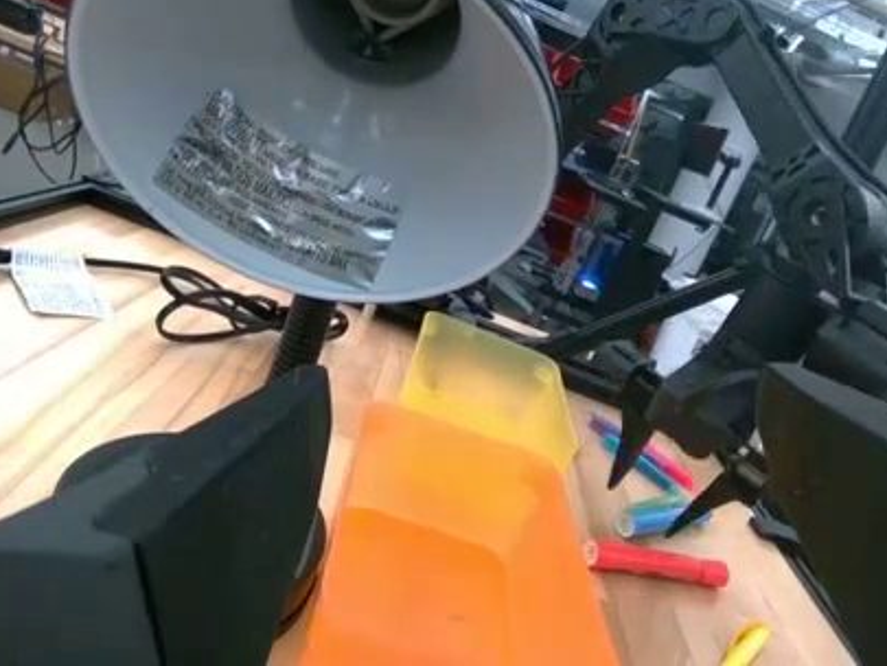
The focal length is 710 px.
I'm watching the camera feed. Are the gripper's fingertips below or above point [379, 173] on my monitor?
The gripper's fingertips appear below point [379, 173] in the picture.
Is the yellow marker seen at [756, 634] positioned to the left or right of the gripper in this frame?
Hmm, right.
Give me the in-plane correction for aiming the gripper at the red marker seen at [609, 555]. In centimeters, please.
I'd say 7.2 cm to the right and 28.3 cm down.
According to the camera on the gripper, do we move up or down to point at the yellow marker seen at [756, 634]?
Down, in the camera frame.
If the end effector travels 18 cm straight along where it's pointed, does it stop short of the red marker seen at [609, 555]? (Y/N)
Y
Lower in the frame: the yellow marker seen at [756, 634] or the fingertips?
In the frame, the yellow marker seen at [756, 634] appears lower than the fingertips.
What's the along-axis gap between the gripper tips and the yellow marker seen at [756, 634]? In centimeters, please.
Around 25.9 cm to go.
